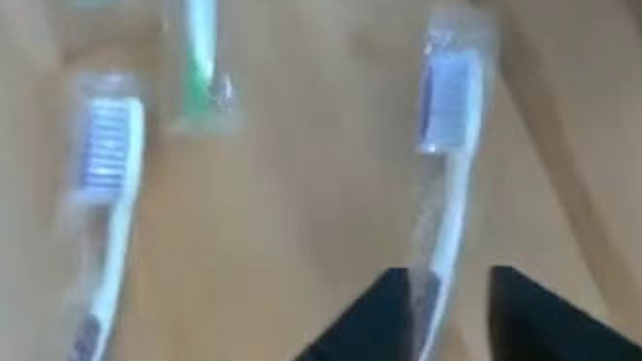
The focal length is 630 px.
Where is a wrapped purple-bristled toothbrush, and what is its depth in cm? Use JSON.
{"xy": [443, 198], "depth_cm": 20.4}
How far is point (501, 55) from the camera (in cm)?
20.3
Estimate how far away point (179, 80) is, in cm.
20.0
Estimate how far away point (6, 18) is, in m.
0.20
